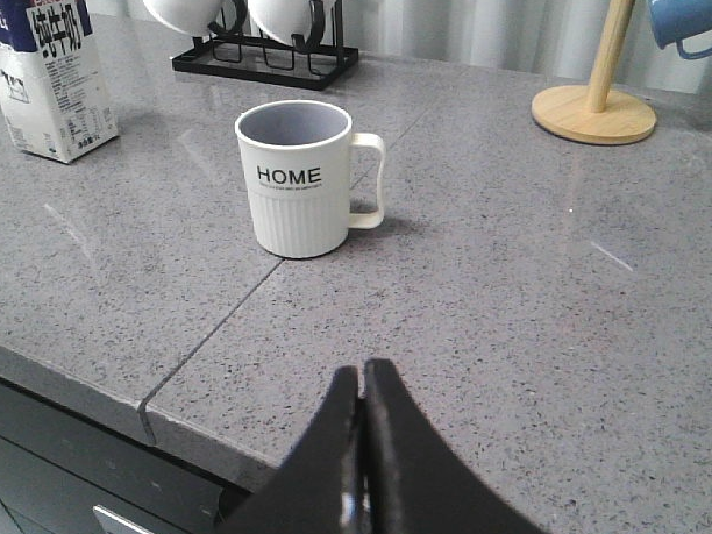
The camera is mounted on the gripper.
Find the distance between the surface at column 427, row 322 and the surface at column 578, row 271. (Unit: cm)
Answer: 12.7 cm
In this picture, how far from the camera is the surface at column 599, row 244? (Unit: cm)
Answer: 44.6 cm
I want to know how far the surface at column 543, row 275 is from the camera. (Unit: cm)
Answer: 41.8 cm
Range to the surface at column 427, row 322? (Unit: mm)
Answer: 380 mm
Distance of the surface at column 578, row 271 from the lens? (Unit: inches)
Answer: 16.6 in
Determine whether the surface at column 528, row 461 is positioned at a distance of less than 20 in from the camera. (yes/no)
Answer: Yes
